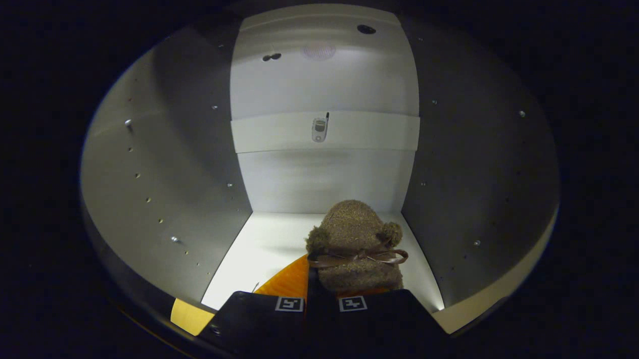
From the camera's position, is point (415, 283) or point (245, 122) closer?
point (415, 283)

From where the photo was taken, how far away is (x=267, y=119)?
0.883 feet

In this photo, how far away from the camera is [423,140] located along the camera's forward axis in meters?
0.239

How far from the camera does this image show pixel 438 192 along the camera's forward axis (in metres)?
0.201

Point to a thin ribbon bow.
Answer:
(362, 256)

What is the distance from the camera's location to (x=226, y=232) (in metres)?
0.257

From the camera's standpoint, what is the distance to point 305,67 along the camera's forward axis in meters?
0.222

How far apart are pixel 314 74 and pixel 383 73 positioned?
11.9 cm

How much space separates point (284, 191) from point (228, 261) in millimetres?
196

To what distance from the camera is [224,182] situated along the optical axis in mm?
268

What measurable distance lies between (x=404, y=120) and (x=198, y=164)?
1.128ft

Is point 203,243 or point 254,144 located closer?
point 203,243

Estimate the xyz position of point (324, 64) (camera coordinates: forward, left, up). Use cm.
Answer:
(21.7, -0.7, 22.7)

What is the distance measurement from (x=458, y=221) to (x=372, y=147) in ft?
0.651

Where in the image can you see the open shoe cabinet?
(197,164)

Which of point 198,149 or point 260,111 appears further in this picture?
point 260,111

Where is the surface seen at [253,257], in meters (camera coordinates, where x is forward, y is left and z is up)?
(0.239, 0.116, -0.153)

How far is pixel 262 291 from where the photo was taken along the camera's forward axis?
7.5 cm

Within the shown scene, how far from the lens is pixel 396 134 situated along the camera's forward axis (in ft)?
0.858
